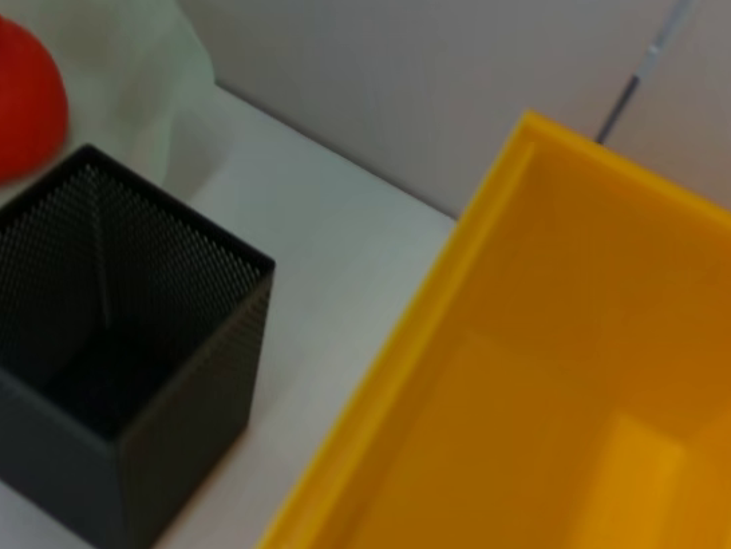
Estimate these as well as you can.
- pixel (79,546) or pixel (508,422) nearer to camera
- Pixel (79,546).
- Can you tell how far pixel (4,135) is from the camera? In cm, please.
- Approx. 34.5 cm.
- What is the distance between the camera and pixel (60,360)? In cm, please.
- Approx. 30.8 cm.
- Determine whether pixel (443,394) is located at a distance greater than 18 cm from the camera. (yes/no)
- Yes.
- Find the depth of pixel (482,8). In cm, please.
- Approx. 33.1 cm.
